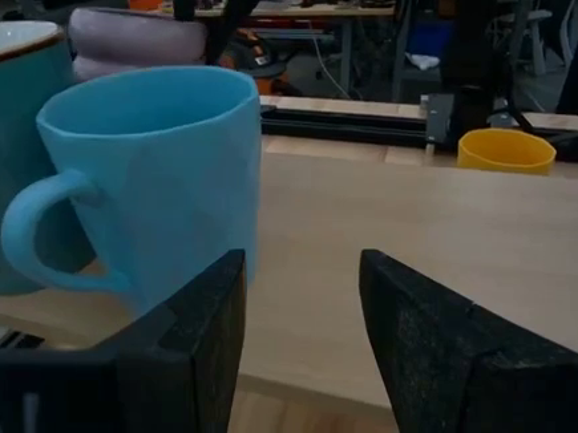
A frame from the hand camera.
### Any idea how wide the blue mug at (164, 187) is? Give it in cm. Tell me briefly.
The blue mug at (164, 187): about 8.4 cm.

